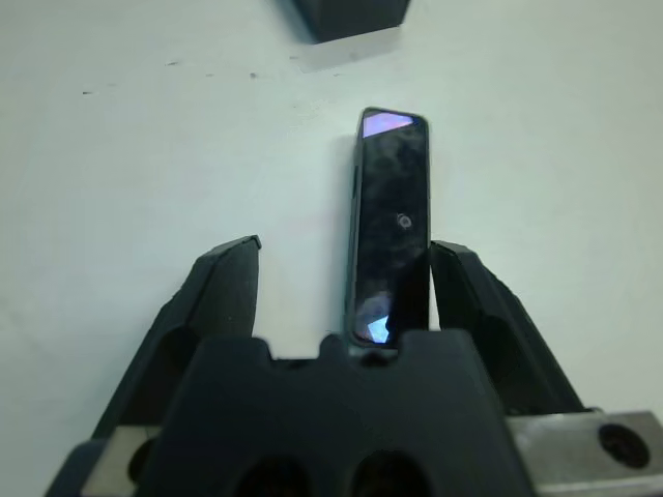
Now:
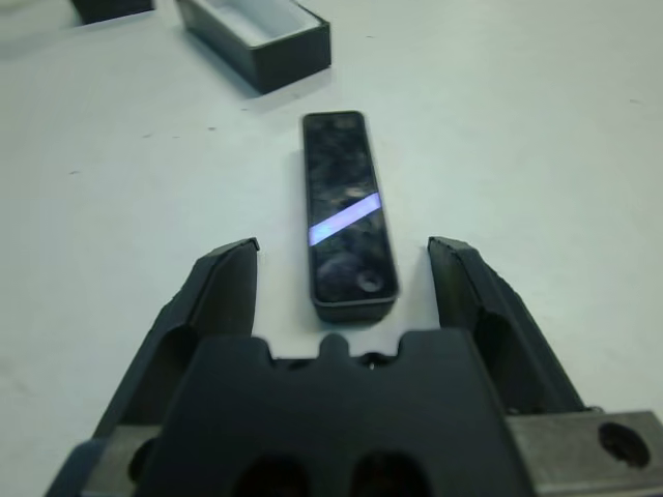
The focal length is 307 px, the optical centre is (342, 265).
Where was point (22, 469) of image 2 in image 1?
[51, 402]
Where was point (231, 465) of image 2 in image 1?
on the gripper
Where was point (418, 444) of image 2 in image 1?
on the gripper
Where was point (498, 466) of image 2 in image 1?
on the gripper
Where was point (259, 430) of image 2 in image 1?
on the gripper
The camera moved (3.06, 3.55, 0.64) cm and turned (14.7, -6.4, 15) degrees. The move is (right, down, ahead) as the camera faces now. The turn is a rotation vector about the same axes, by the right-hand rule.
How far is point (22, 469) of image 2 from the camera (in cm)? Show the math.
In image 1: (51, 402)
Lens distortion: too large to triangulate
Depth by eye ≈ 9.6 cm
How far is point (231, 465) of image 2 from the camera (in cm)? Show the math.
In image 1: it moves with the camera, so can't triangulate
Depth by eye ≈ 4.3 cm
